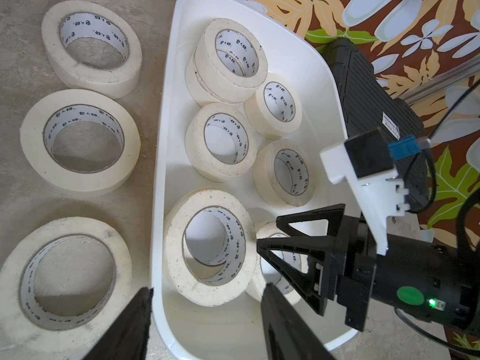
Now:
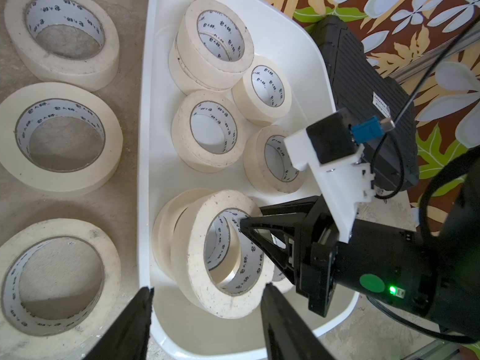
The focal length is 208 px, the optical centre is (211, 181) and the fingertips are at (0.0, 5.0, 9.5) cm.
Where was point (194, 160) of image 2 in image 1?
[206, 169]
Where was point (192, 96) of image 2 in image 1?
[207, 108]
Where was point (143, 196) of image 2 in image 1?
[159, 199]
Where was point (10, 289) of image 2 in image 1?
[27, 282]
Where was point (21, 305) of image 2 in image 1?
[34, 299]
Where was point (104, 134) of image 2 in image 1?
[123, 140]
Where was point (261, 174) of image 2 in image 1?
[270, 186]
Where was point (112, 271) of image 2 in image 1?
[124, 272]
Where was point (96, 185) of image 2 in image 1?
[112, 187]
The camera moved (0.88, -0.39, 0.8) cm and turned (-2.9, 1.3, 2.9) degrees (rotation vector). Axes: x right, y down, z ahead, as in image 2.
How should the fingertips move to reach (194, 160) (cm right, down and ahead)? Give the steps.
Match in image 1: (206, 169)
Lens distortion: small
Without the rotation = (206, 169) rotated by (2.9, -1.3, -2.9) degrees = (200, 159)
Parallax in x = 200 - 194 = 6 px, too small to triangulate
Estimated depth ≈ 29.5 cm
Right of the camera ≈ -2.4 cm
Down from the camera ≈ -2.8 cm
Offset = (right, down, depth) - fingertips = (-2.4, -2.8, 29.5) - (0.0, 5.0, 9.5) = (-2.4, -7.8, 20.0) cm
Would closing now pinch that exact spot? no
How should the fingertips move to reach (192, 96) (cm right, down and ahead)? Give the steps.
Match in image 1: (207, 108)
Lens distortion: small
Without the rotation = (207, 108) rotated by (2.9, -1.3, -2.9) degrees = (198, 96)
Parallax in x = 198 - 192 = 6 px, too small to triangulate
Estimated depth ≈ 30.4 cm
Right of the camera ≈ -2.7 cm
Down from the camera ≈ -11.6 cm
Offset = (right, down, depth) - fingertips = (-2.7, -11.6, 30.4) - (0.0, 5.0, 9.5) = (-2.7, -16.6, 20.9) cm
Would closing now pinch that exact spot? no
